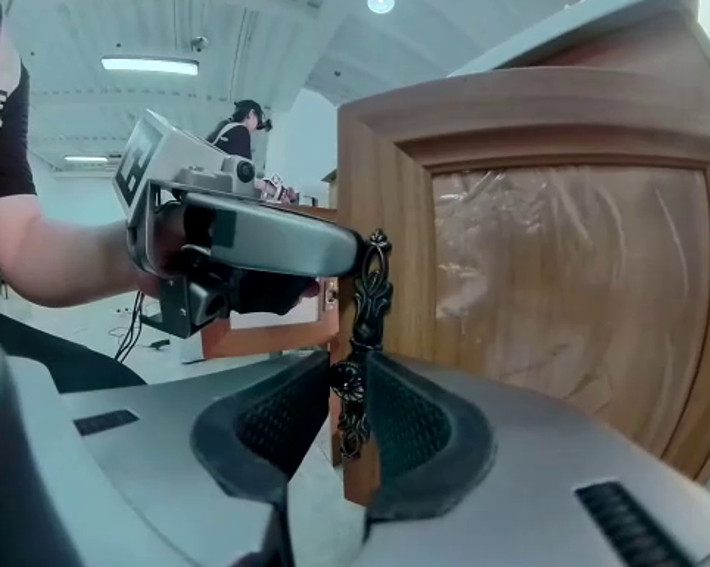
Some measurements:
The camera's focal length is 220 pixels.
[request] I need to know: is the spot at pixel (450,240) nearer the camera than the spot at pixel (265,80) is?
Options: Yes | No
[reply] Yes
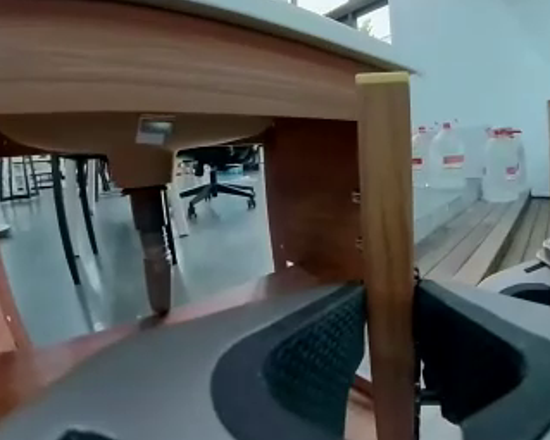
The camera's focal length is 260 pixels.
[request] I need to know: is the spot at pixel (178,49) nearer the camera than the spot at pixel (485,45) is?
Options: Yes | No
[reply] Yes
